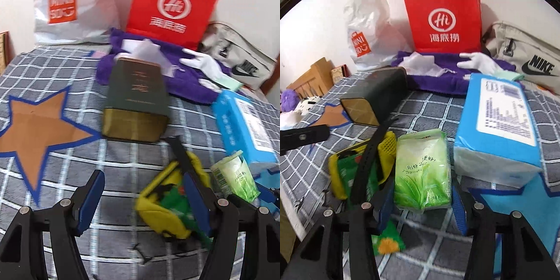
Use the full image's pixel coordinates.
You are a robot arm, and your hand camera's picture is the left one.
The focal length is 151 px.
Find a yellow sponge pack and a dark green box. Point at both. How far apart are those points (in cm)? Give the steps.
Yellow sponge pack: pixel (171, 199), depth ~ 14.9 cm
Dark green box: pixel (136, 96), depth ~ 17.1 cm
Offset across the image ~ 12.0 cm
Depth offset = 17.1 - 14.9 = 2.2 cm
Straight-line distance = sqrt(offset across the image**2 + depth offset**2) = sqrt(12.0**2 + 2.2**2) = 12.2 cm
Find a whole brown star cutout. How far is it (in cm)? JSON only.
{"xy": [34, 135], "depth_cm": 17.1}
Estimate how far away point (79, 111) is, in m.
0.213
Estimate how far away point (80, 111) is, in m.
0.213
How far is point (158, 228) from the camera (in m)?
0.138
